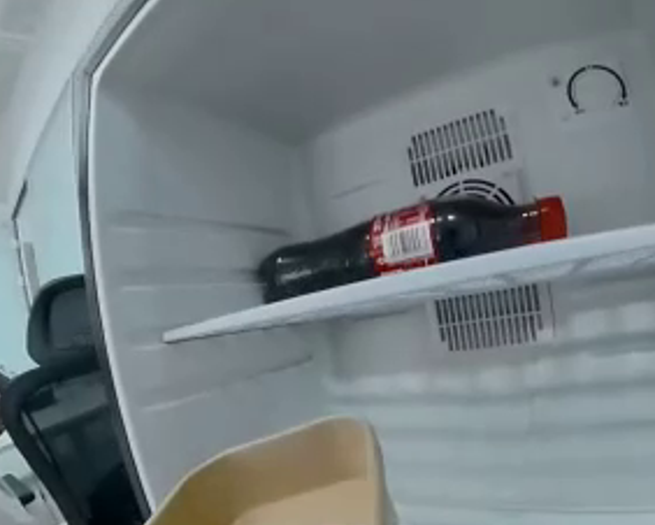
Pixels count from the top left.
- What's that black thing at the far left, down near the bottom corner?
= It's a black office chair.
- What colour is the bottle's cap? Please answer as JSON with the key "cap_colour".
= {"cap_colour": "red"}
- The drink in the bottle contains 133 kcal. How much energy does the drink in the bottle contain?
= 133 kcal
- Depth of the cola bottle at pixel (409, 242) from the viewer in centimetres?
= 23.2
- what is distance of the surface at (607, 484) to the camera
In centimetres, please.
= 19.5
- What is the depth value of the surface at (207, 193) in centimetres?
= 29.5
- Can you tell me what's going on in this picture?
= A bottle of dark soda lies on its side on a white shelf inside an open fridge, with a beige container below and a black chair off to the left.
